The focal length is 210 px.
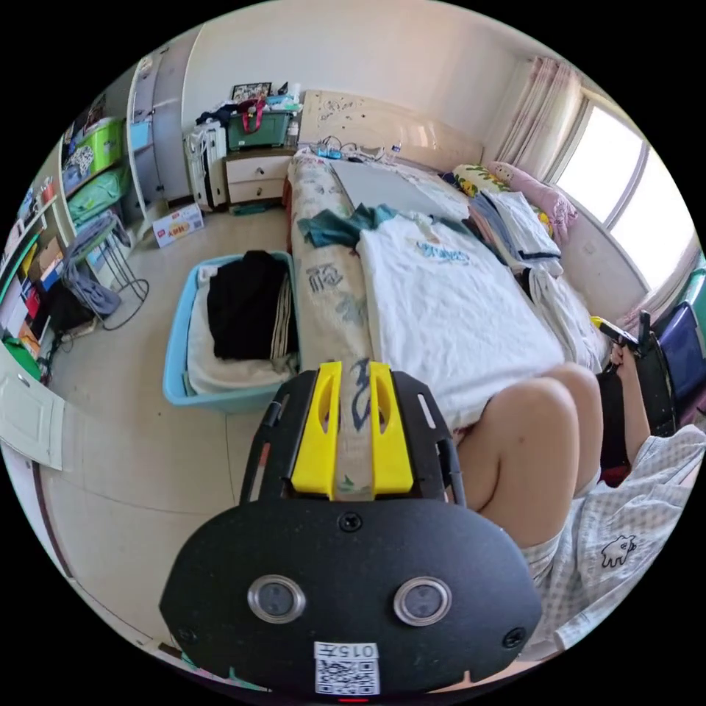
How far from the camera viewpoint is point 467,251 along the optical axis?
1.644ft

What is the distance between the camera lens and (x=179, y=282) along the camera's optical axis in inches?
32.44

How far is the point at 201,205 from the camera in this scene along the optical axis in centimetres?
102.8

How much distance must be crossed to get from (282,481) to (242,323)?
49.6cm

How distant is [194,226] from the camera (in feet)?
3.28

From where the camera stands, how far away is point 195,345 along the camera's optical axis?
0.47 metres

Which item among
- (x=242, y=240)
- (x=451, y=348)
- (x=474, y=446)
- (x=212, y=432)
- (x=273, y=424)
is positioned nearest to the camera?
(x=273, y=424)

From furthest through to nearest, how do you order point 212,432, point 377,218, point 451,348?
point 212,432
point 377,218
point 451,348

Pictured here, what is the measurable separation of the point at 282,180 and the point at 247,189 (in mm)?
258

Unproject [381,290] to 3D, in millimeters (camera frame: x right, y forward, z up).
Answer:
(40, 307, 107)

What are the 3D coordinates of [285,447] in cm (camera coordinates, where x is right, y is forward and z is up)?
(-2.6, 7.0, -3.3)

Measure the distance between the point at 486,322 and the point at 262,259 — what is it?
0.62 m

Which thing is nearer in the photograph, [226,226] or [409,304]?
[409,304]

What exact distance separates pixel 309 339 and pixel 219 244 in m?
1.25

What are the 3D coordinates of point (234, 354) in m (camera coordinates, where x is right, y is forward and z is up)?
(-0.295, 0.455, 0.011)

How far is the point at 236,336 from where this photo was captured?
0.46 meters

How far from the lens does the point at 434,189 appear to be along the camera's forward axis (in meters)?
0.95

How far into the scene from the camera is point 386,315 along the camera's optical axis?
0.930 feet

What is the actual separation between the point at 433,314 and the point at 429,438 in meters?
0.29

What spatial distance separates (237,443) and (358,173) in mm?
1275

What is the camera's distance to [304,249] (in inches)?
15.66

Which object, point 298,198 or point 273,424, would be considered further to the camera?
point 298,198

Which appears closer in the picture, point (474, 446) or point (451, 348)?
point (474, 446)
